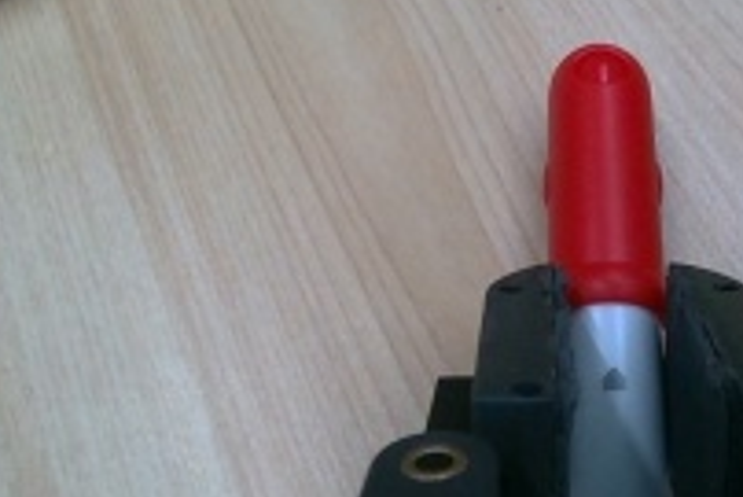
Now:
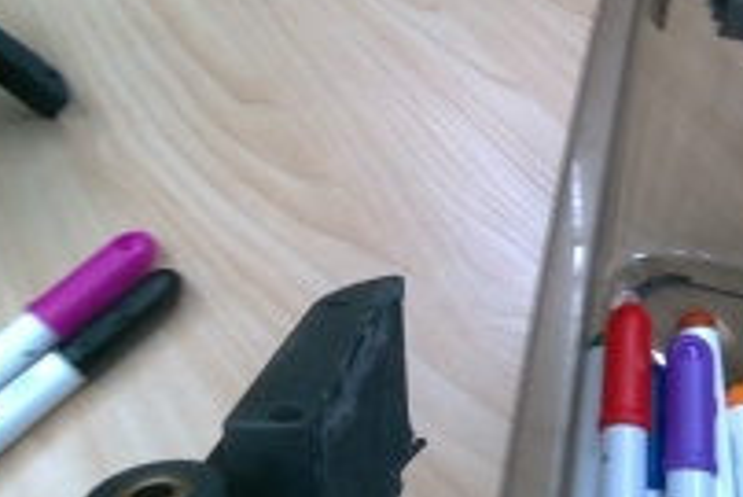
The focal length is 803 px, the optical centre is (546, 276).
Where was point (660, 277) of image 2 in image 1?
out of view
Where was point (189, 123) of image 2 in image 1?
out of view
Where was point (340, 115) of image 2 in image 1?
out of view
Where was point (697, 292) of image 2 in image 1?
out of view
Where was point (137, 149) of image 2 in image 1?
out of view
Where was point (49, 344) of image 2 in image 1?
out of view
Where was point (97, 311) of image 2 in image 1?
out of view
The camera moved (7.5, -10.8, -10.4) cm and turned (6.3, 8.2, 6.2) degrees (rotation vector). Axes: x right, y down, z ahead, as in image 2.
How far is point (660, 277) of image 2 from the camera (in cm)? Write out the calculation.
In image 1: out of view, so can't triangulate
Depth ≈ 31.7 cm
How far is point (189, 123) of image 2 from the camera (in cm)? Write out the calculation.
In image 1: out of view, so can't triangulate
Depth ≈ 34.1 cm
